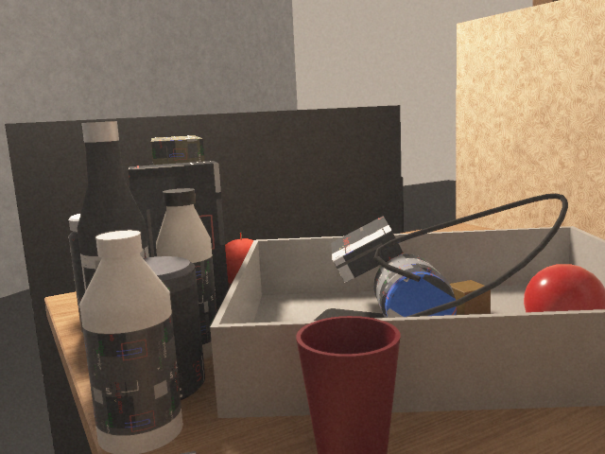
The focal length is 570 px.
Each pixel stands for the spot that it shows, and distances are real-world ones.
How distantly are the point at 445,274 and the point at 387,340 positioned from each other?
0.353 metres

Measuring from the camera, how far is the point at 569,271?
52.1 centimetres

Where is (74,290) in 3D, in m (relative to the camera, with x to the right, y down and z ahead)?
(-0.402, 0.112, 0.997)

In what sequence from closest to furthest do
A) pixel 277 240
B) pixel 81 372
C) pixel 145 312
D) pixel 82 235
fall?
pixel 145 312 → pixel 82 235 → pixel 81 372 → pixel 277 240

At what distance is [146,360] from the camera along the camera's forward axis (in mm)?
391

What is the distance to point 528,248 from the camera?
2.322 feet

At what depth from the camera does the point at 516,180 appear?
1.000 metres

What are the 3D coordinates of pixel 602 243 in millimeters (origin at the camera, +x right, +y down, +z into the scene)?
(330, 18, 622)

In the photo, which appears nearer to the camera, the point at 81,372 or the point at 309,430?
the point at 309,430

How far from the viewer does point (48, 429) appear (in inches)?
63.72

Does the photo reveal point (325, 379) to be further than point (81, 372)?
No

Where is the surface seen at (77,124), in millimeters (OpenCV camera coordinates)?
(-381, -174, 960)

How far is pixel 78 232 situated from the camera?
506 mm

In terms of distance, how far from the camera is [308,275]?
722 mm

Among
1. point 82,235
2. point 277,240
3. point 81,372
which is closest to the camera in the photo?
point 82,235

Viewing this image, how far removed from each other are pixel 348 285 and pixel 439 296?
0.703 feet

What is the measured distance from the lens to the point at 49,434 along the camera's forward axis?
1593 mm

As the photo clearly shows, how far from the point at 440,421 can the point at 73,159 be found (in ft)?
2.554

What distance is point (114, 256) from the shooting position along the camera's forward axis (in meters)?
0.387

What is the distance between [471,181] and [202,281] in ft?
2.333

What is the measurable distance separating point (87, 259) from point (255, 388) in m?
0.195

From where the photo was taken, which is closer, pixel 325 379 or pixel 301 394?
pixel 325 379

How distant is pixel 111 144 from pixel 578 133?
71.5 centimetres
